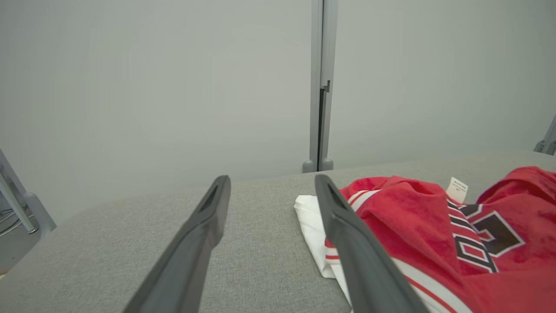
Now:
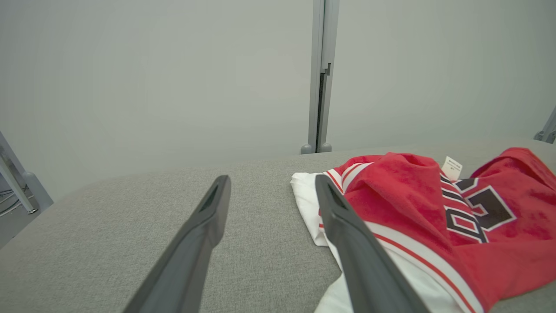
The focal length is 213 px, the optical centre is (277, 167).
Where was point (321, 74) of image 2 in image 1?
[321, 89]
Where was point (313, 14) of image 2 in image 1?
[311, 34]
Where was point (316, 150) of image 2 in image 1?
[318, 167]
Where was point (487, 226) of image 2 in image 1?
[495, 252]
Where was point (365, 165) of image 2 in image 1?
[371, 193]
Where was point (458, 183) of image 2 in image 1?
[463, 208]
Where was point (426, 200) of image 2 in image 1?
[435, 231]
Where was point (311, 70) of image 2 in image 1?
[311, 88]
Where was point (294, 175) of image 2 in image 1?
[298, 199]
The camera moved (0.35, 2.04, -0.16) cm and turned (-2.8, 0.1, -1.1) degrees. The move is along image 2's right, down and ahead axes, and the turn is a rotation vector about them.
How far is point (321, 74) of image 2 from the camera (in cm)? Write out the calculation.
Match in image 1: (321, 89)
Lens distortion: small
Corrected for the turn = (321, 89) rotated by (2.8, -0.1, 1.1) degrees = (323, 78)
Shift in y = 78 − 74 = 4 px, too small to triangulate
Depth ≈ 66.9 cm
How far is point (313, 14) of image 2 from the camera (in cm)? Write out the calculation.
Match in image 1: (311, 34)
Lens distortion: small
Corrected for the turn = (311, 34) rotated by (2.8, -0.1, 1.1) degrees = (314, 20)
Shift in y = 20 − 14 = 6 px, too small to triangulate
Depth ≈ 57.2 cm
